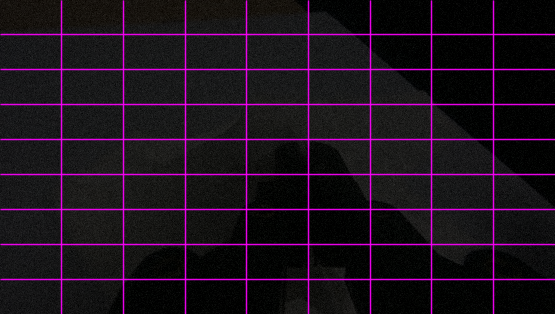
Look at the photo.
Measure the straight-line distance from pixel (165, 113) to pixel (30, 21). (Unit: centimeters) Roughly 17.9 cm in a straight line.
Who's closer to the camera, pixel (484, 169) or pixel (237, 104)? The closer one is pixel (237, 104).
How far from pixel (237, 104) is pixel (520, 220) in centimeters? About 32.3 cm, straight-line.
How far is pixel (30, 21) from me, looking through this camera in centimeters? Around 27.4 cm.
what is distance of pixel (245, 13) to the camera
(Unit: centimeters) Maybe 42.0 cm.
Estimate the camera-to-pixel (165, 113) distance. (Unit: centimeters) 23.5 cm, roughly.
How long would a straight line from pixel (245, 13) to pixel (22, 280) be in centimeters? Best guess: 40.0 cm.
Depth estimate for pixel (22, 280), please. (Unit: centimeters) That's 14.1 cm.
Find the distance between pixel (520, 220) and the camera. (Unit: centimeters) That's 30.2 cm.
